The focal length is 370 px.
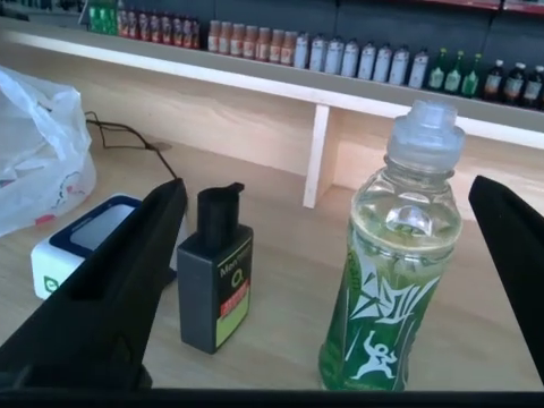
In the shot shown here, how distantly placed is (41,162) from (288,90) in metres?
0.386

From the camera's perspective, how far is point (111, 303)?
75 millimetres

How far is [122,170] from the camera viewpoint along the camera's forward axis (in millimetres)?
614

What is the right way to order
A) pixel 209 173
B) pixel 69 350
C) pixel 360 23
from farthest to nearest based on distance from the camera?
pixel 360 23
pixel 209 173
pixel 69 350

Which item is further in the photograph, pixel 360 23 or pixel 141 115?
pixel 360 23

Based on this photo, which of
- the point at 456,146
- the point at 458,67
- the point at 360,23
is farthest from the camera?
the point at 360,23

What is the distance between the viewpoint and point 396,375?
0.245 meters

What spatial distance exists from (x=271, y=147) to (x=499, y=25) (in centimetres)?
168.8

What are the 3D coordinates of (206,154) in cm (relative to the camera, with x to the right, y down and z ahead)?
(-11.7, -9.0, 68.7)

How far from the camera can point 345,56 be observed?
1.821m

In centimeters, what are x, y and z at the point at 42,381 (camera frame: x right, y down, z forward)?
(-3.6, 2.8, 6.1)

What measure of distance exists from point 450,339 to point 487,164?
0.887 feet

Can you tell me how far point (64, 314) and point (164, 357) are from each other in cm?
26.1

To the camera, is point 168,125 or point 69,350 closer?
point 69,350

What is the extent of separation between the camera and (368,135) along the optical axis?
21.62 inches

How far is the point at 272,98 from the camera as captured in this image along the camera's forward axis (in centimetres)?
60.1

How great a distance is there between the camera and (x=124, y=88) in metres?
0.738

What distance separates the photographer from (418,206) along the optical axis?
17.2cm

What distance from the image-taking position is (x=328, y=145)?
514 mm

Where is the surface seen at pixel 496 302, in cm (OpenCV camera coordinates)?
(25.1, 11.0, 39.1)

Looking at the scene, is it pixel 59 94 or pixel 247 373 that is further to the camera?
pixel 59 94

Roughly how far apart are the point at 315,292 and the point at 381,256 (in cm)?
21.7

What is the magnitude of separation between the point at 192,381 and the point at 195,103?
50.5 cm
